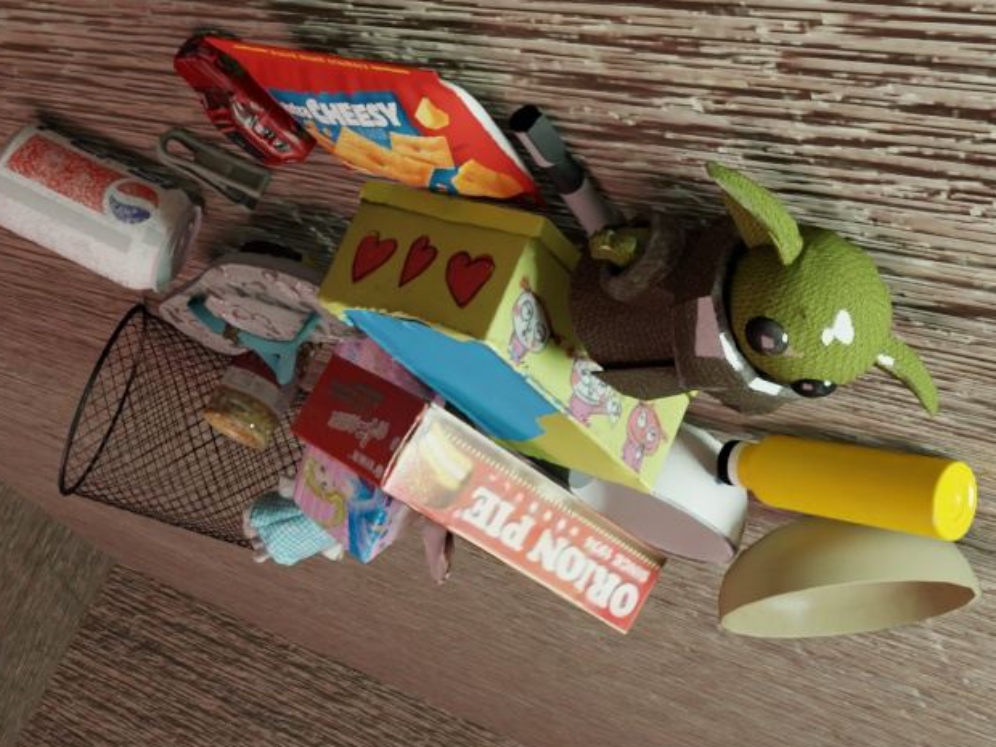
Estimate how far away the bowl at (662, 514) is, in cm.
95.5
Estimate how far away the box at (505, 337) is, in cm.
81.7
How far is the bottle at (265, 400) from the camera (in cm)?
112.8
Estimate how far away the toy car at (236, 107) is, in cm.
79.7
